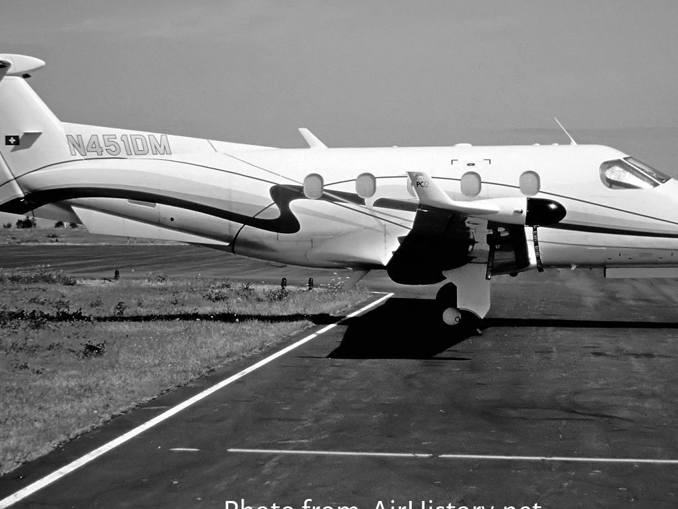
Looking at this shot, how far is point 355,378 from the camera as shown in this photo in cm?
1220

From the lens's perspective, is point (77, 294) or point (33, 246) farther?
point (33, 246)

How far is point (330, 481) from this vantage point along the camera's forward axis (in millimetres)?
7533

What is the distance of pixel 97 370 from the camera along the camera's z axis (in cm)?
1313

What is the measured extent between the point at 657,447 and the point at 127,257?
3736cm

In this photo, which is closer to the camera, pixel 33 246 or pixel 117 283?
pixel 117 283

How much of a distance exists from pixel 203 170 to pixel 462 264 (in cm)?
584

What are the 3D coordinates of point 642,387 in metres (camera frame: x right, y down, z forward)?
(4.16, 1.82, 11.33)

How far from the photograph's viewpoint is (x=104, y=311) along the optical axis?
817 inches

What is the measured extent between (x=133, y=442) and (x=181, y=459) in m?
0.91

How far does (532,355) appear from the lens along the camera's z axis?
545 inches

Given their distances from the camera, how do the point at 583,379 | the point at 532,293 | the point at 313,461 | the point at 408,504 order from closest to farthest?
the point at 408,504, the point at 313,461, the point at 583,379, the point at 532,293

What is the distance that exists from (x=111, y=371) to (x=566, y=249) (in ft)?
29.7

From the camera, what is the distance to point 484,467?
7.89 metres

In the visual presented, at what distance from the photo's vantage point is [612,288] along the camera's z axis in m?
25.3

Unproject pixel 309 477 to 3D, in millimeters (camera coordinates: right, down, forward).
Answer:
(-264, 2013, 7633)

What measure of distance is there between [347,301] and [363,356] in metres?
8.24

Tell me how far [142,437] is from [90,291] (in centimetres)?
1732

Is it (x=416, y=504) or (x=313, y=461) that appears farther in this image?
(x=313, y=461)

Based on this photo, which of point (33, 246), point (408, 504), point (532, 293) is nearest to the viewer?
point (408, 504)

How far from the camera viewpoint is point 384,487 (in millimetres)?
7348

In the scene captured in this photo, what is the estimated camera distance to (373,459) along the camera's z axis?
8.18 meters

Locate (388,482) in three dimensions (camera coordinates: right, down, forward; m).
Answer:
(0.44, 2.02, 7.47)
